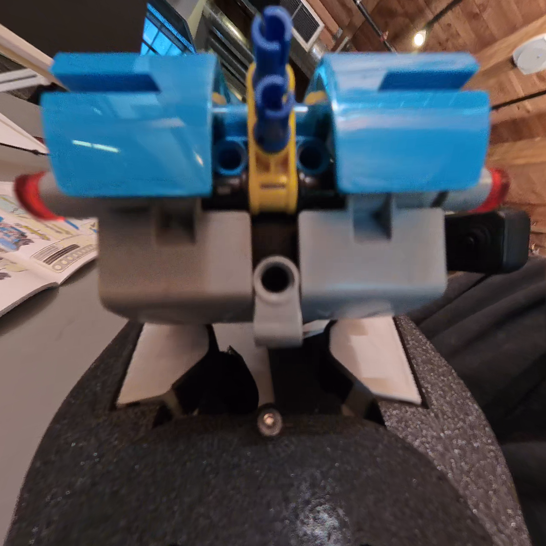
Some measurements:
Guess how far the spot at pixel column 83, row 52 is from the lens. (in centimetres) Somewhere near 34.7 centimetres.
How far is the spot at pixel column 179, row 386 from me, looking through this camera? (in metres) It's roughly 0.062 metres from the lens.
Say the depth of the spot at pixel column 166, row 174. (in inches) About 1.4 inches from the camera.
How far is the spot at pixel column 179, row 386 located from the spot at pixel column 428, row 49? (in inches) It's about 166.5 inches.
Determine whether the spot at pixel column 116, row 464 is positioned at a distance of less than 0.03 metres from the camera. no
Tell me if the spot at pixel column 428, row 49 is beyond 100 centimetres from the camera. yes
